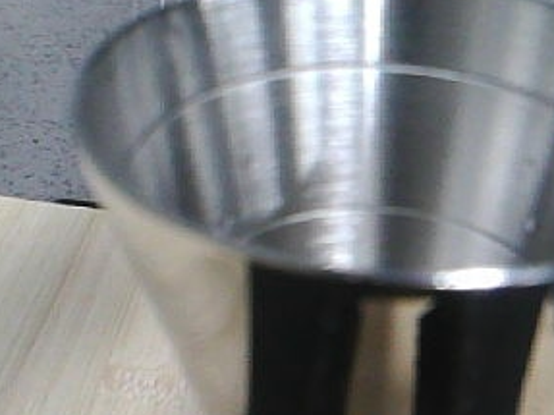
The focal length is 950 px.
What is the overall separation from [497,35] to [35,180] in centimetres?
25.0

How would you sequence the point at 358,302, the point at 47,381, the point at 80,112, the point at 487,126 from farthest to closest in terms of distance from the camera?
the point at 47,381 > the point at 487,126 > the point at 80,112 > the point at 358,302

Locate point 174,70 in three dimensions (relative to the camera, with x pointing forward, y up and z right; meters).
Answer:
(0.107, 0.015, -0.011)

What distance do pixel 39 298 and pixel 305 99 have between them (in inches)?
6.12

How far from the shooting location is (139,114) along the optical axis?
0.334 feet

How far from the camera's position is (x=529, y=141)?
0.114 meters

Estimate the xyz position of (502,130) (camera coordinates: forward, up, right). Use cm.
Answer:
(11.6, 1.0, 2.8)

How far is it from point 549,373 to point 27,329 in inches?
7.65

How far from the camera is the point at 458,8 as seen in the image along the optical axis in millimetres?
114

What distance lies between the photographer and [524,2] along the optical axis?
11.1 centimetres

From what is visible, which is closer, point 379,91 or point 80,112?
point 80,112

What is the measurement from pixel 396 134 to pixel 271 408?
0.189ft

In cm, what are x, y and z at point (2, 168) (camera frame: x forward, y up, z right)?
(34.2, 1.3, -9.5)

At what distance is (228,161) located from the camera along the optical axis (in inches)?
4.59

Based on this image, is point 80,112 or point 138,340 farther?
point 138,340

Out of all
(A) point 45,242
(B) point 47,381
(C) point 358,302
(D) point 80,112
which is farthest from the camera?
(A) point 45,242

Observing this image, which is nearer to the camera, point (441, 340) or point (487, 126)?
point (441, 340)

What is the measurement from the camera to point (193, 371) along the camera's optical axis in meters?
0.081

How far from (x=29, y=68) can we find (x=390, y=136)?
0.314 m

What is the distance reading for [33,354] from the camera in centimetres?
23.7

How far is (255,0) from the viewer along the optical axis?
0.112 m

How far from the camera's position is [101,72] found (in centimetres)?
9.5
